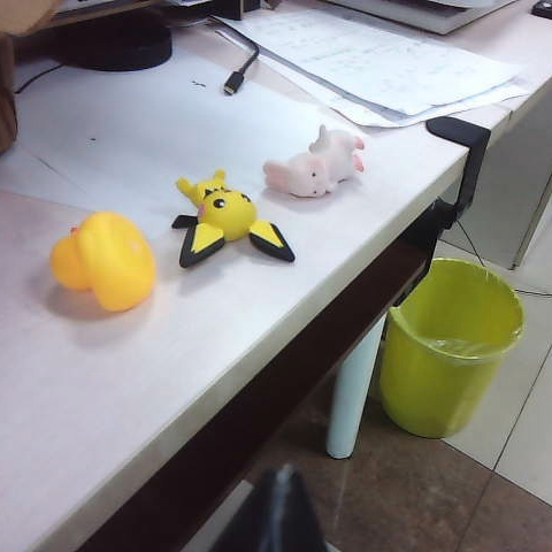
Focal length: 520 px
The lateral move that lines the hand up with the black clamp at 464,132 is 11.5 centimeters right.
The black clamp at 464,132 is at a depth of 44.7 centimeters.
